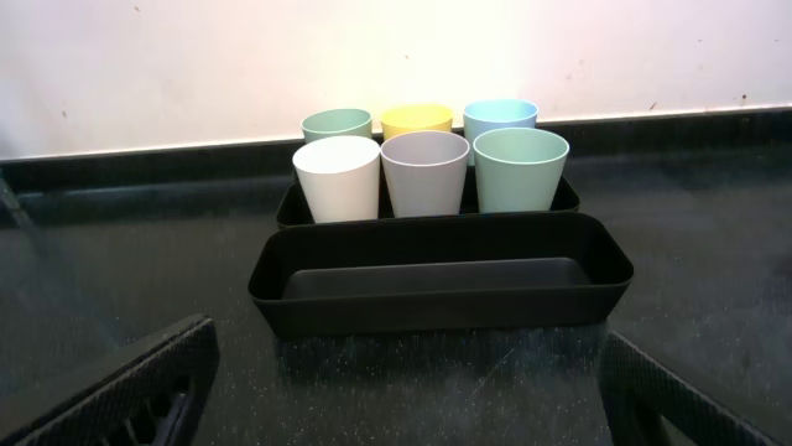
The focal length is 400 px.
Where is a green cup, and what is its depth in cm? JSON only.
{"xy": [507, 148], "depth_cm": 35.8}
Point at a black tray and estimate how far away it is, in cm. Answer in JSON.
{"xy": [504, 270], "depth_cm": 33.0}
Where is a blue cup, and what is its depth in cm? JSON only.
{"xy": [483, 119], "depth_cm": 38.4}
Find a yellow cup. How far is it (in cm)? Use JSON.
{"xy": [430, 115], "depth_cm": 43.1}
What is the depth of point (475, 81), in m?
0.447
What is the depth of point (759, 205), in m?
0.388
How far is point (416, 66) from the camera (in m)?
0.438
